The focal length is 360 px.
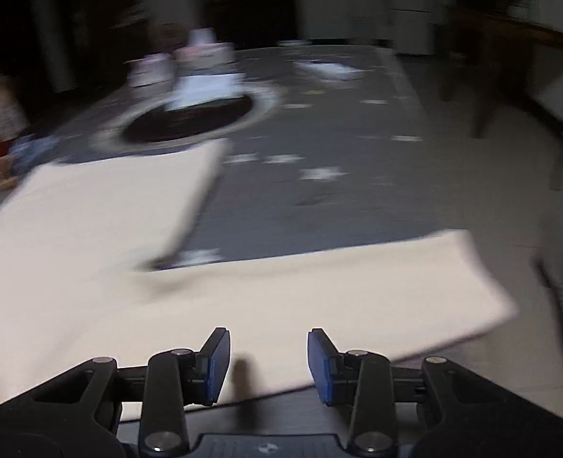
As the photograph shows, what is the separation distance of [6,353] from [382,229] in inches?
11.38

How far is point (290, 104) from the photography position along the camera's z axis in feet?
1.69

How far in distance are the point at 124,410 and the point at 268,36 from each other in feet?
16.48

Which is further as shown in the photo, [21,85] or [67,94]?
[67,94]

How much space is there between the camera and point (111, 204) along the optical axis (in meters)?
0.32

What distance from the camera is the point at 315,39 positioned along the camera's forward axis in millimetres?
4361

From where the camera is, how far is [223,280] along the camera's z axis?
22.1cm

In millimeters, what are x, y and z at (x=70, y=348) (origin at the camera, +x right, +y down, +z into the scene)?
(-129, 72, 183)

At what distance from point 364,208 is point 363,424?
23.9cm

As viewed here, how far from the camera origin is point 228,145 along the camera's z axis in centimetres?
41.3

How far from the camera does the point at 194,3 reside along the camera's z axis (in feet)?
11.75

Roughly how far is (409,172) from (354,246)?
12.5 cm

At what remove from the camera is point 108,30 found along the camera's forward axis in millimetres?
3094

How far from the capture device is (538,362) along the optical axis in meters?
0.78

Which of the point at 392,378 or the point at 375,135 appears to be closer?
the point at 392,378

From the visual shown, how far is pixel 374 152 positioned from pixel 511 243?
115.6cm

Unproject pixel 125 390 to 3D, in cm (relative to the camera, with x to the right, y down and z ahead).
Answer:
(-4.2, 4.3, 8.3)

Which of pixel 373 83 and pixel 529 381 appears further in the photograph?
pixel 529 381

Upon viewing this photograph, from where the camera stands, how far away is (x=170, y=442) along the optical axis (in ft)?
0.17

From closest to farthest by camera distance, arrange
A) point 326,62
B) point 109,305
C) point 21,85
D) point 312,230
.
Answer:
1. point 109,305
2. point 312,230
3. point 326,62
4. point 21,85

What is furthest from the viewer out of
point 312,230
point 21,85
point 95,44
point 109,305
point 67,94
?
point 67,94

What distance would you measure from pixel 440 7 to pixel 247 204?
4.80 metres

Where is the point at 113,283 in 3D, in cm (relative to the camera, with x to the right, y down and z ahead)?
(-11.8, 3.7, 23.0)
